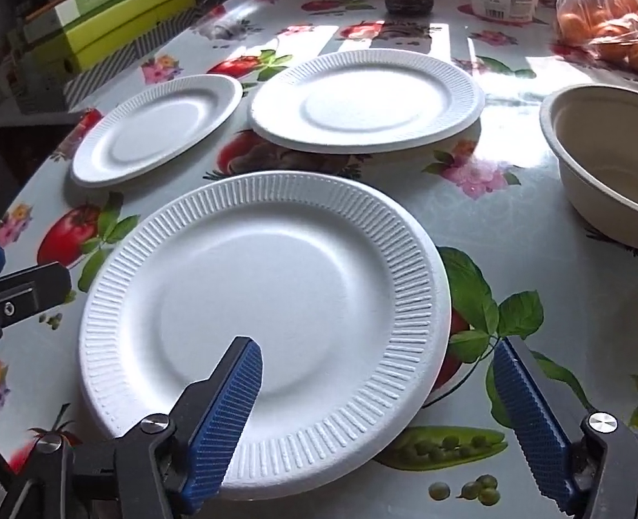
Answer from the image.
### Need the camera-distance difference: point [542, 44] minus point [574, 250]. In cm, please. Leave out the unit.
17.1

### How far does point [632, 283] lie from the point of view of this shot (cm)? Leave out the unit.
15.3

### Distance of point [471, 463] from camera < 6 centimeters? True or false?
false

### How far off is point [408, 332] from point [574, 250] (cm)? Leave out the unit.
10.3

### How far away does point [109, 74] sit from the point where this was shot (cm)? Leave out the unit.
50.2

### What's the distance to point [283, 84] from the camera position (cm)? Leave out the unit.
31.0

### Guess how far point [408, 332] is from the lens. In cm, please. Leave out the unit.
15.4

